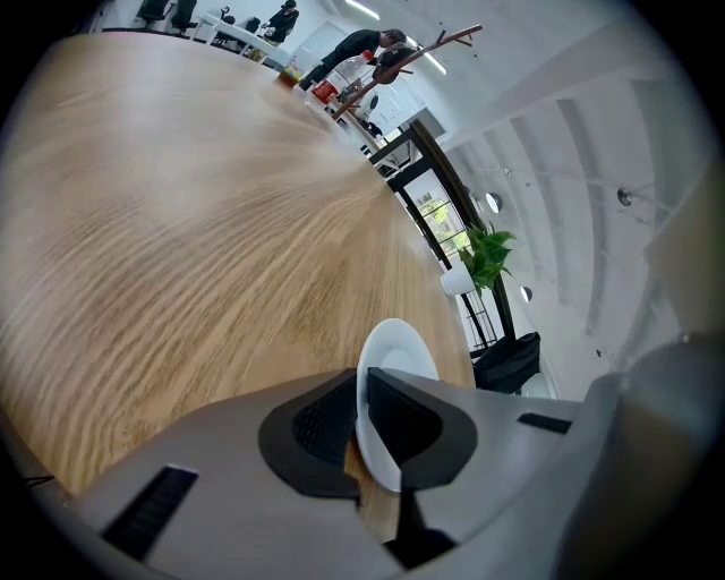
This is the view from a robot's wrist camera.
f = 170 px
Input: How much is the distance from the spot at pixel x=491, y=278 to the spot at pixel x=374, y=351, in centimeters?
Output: 52.3
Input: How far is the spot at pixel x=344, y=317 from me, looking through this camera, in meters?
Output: 0.128
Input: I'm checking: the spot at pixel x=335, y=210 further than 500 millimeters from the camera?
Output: no
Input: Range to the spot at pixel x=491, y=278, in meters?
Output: 0.463
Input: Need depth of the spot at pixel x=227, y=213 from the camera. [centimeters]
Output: 8.2
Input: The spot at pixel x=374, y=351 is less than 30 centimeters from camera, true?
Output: yes
